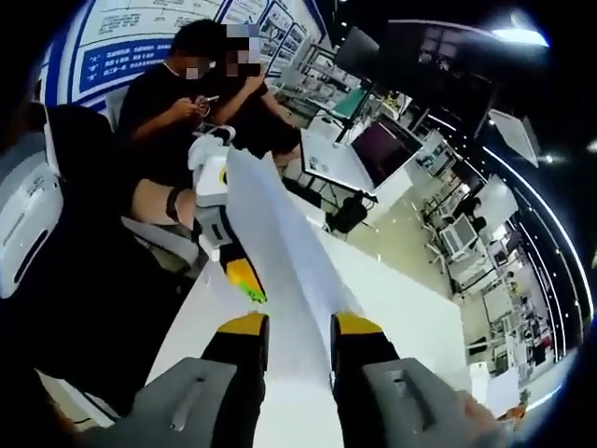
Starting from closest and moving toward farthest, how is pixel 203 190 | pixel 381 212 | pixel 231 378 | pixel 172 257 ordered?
pixel 231 378, pixel 203 190, pixel 172 257, pixel 381 212

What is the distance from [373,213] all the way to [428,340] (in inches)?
66.95

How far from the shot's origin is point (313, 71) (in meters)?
3.50

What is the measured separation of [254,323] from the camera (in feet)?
0.31

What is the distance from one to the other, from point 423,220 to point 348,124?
3.27 m

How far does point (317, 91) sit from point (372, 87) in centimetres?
346.2

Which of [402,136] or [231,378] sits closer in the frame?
[231,378]

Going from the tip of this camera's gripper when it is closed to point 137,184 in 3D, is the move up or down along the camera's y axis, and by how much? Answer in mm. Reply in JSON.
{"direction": "up", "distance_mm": 144}

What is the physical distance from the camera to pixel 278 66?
2632 millimetres

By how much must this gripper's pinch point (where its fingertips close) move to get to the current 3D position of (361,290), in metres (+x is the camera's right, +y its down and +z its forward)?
(0.168, 0.129, 0.398)

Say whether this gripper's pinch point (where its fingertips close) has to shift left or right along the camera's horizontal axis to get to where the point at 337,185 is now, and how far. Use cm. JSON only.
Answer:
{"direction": "right", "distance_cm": 10.3}

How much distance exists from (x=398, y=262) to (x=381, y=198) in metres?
0.86

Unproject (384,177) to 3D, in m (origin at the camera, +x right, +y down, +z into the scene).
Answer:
(0.274, -0.156, 0.573)

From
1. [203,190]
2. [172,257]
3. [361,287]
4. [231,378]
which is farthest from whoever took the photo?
[361,287]

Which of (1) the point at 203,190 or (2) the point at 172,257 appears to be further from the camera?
(2) the point at 172,257

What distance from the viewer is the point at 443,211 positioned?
288.8 cm

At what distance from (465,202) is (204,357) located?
147.82 inches

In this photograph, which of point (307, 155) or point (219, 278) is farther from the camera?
point (307, 155)

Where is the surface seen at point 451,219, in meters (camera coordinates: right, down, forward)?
(2.614, -0.116, 2.619)

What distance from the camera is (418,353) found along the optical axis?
0.46m

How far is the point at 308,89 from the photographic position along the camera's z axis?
3761mm

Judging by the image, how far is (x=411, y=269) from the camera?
2245mm

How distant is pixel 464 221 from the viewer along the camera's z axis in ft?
6.82

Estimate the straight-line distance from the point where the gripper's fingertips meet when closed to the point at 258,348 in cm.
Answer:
6.1

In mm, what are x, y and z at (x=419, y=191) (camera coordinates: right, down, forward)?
(3433, -993, 4807)

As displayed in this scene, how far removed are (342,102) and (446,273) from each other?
10.624ft

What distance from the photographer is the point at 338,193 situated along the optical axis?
209.3 centimetres
